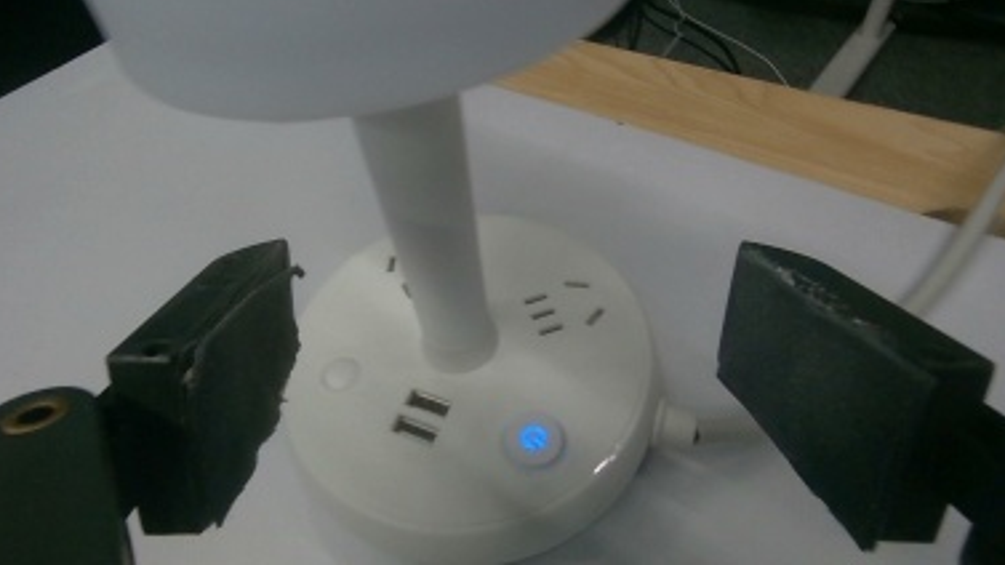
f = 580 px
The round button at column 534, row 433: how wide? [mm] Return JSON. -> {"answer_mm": 16}
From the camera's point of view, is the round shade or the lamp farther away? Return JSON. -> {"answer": "lamp"}
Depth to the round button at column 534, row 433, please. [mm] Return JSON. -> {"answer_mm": 157}
